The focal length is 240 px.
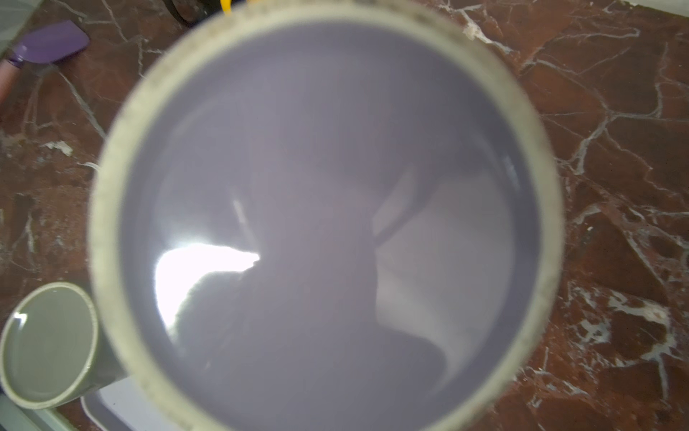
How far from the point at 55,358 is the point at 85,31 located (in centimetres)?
48.0

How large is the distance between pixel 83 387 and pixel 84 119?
363 millimetres

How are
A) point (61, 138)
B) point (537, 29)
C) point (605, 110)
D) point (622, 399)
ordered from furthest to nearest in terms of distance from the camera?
point (61, 138) > point (537, 29) > point (605, 110) > point (622, 399)

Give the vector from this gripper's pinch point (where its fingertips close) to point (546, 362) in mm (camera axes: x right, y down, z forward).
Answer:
(202, 79, 136)

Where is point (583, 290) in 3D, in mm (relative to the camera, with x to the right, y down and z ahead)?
(246, 68, 239)

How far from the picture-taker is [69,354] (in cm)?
16.3

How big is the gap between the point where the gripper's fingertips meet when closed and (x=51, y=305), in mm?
214

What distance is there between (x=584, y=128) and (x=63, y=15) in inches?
30.36

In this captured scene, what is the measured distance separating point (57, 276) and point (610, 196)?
648 mm

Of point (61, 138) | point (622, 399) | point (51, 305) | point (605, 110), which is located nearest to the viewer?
point (51, 305)

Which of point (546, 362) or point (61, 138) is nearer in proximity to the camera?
point (546, 362)

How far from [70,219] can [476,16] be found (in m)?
0.589

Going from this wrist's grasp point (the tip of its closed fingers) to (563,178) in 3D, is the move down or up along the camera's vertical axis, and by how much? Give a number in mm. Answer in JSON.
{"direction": "up", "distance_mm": 90}

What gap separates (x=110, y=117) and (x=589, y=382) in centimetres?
63.5

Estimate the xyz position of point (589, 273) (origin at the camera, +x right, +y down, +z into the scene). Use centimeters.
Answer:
(25.5, 5.2, 24.2)

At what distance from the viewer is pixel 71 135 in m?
0.347

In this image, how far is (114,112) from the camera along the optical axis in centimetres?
34.8

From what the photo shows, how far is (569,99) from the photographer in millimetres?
280

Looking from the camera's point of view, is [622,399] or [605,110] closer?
[622,399]

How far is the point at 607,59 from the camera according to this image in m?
0.285

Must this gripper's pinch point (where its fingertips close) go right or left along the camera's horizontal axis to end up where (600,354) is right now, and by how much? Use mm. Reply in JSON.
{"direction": "right", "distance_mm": 251}

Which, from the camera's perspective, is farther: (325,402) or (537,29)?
(537,29)

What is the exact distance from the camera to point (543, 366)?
23.0 centimetres

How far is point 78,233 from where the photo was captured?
0.314m

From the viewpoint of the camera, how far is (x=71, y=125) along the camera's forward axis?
0.351 m

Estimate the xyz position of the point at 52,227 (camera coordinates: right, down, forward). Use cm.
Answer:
(-37.5, 1.2, 32.0)

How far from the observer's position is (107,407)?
10.29 inches
